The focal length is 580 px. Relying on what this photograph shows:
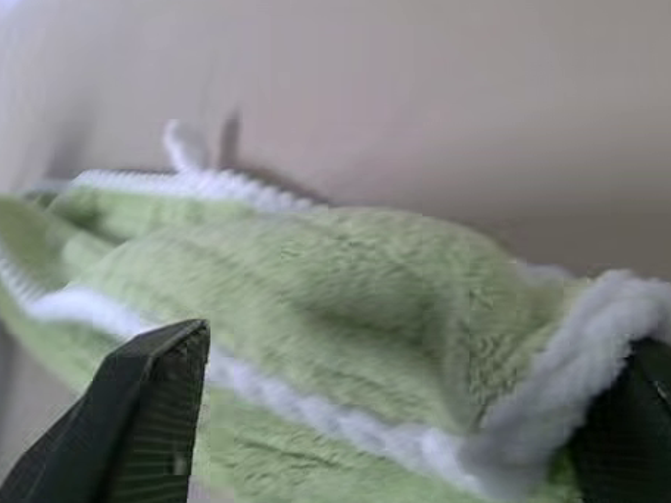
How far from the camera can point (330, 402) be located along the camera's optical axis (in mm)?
110

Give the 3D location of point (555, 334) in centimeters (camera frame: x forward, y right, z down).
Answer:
(7.8, 2.9, 1.1)

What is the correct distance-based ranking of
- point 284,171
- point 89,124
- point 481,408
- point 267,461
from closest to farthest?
point 481,408 → point 267,461 → point 284,171 → point 89,124

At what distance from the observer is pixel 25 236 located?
27.8cm

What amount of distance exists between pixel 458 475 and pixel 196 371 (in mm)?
44

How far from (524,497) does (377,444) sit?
0.091ft

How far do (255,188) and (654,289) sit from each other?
14.6cm

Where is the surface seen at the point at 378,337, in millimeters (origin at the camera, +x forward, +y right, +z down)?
(106, 8, 16)

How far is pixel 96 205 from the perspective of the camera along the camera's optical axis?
10.92 inches

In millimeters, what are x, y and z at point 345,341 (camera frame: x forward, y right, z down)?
(110, 2, 17)

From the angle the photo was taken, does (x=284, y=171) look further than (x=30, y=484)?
Yes

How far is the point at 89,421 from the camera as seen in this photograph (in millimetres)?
65

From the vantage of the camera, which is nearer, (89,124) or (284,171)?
(284,171)

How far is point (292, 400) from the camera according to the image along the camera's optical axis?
11.5 cm

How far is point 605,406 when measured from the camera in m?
0.074

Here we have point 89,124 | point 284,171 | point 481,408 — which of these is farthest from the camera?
point 89,124

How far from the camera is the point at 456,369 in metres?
0.089

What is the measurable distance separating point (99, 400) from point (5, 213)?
0.259 meters

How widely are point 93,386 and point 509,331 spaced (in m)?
0.058

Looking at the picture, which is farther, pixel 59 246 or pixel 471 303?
pixel 59 246

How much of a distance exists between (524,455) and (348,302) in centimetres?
4.4

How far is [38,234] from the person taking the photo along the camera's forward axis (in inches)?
11.08

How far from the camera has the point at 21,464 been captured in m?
0.061
